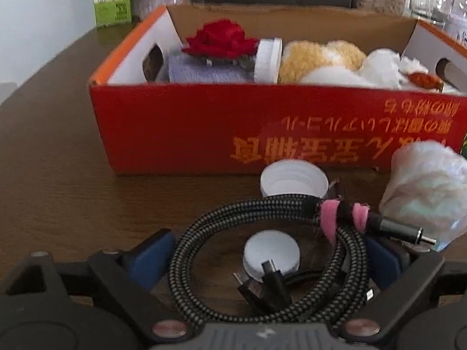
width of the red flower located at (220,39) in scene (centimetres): 6
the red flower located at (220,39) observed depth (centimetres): 25
